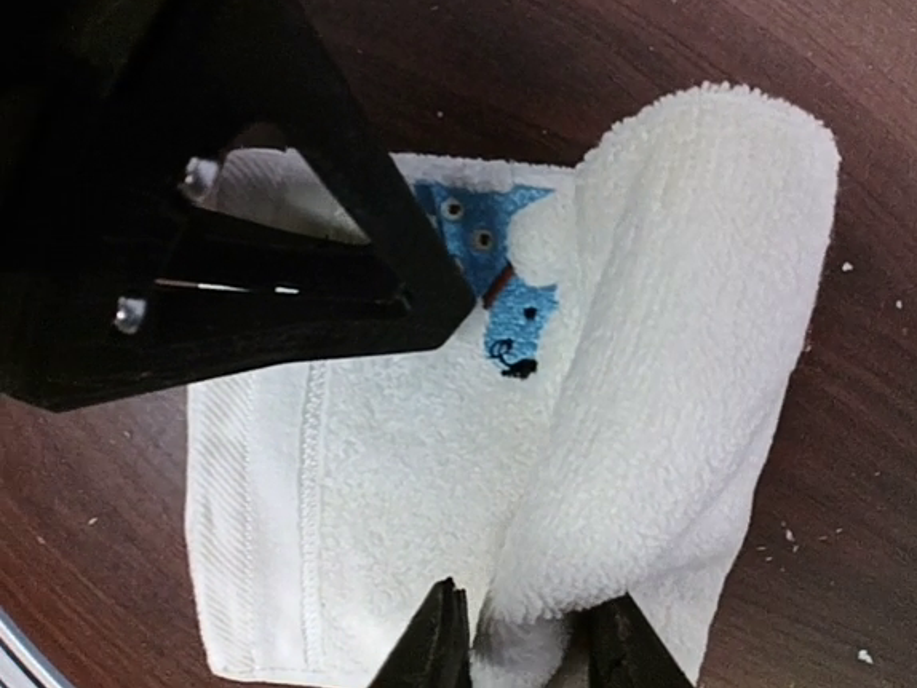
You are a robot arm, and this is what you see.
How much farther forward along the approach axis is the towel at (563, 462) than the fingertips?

0.6 centimetres

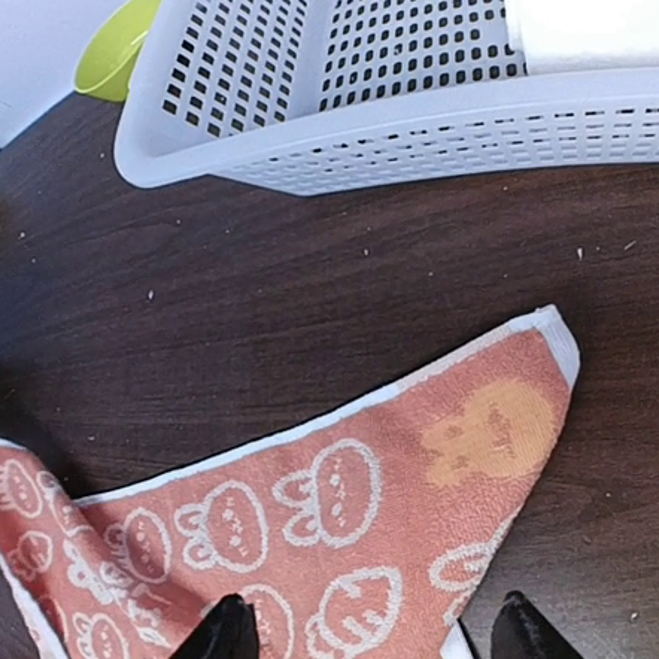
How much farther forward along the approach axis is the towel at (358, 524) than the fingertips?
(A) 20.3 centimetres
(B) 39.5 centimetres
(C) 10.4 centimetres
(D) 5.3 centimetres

C

